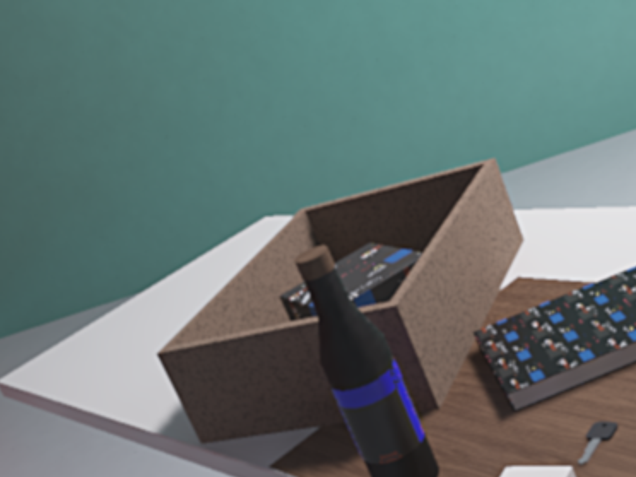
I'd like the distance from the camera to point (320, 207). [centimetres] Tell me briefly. Looking through the camera, point (320, 207) is about 143.3 cm away.
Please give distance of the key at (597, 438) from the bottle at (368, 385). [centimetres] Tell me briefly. Measured in 3D, the distance from the key at (597, 438) to the bottle at (368, 385) is 19.9 cm.
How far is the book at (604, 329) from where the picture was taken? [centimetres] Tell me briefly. From the lens, the book at (604, 329) is about 98.4 cm away.
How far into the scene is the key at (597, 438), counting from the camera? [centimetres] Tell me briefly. The distance from the camera to the key at (597, 438) is 85.1 cm.
